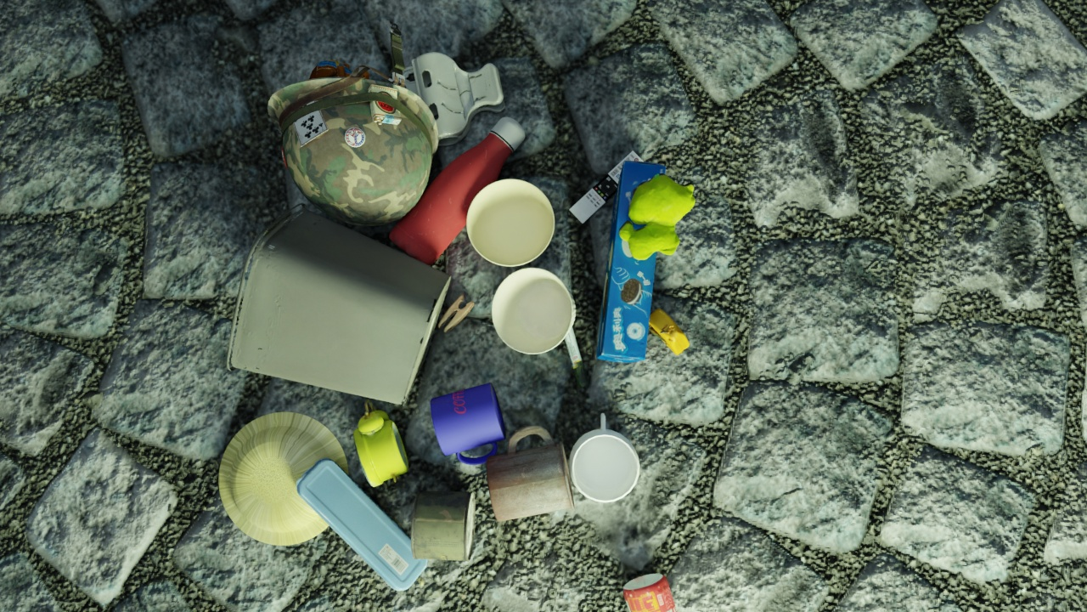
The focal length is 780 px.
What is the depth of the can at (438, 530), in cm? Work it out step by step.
Edge pixels: (442, 492), (442, 560)
Actual size ≈ 9.0 cm
Size in pixels = 560 - 492 = 68 px
Depth = focal length · actual size / size in pixels = 780 · 9.0 / 68 = 103.2 cm
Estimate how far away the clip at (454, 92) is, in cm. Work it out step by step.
Edge pixels: (415, 58), (460, 139)
Actual size ≈ 13.0 cm
Size in pixels = √((460 - 415)² + (139 - 58)²) = 93 px
Depth = focal length · actual size / size in pixels = 780 · 13.0 / 93 = 109.0 cm
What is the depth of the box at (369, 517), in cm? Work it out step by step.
Edge pixels: (308, 470), (416, 580)
Actual size ≈ 21.0 cm
Size in pixels = √((416 - 308)² + (580 - 470)²) = 154 px
Depth = focal length · actual size / size in pixels = 780 · 21.0 / 154 = 106.4 cm
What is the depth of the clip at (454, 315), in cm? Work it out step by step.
Edge pixels: (471, 301), (443, 331)
Actual size ≈ 5.7 cm
Size in pixels = √((471 - 443)² + (331 - 301)²) = 41 px
Depth = focal length · actual size / size in pixels = 780 · 5.7 / 41 = 108.4 cm
